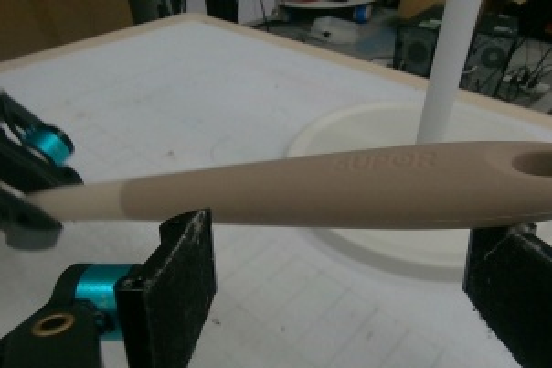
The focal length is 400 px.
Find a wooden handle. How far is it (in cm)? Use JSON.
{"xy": [463, 185], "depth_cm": 7.0}
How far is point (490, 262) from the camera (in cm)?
8.6
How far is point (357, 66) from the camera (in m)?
0.48
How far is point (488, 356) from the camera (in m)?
0.19
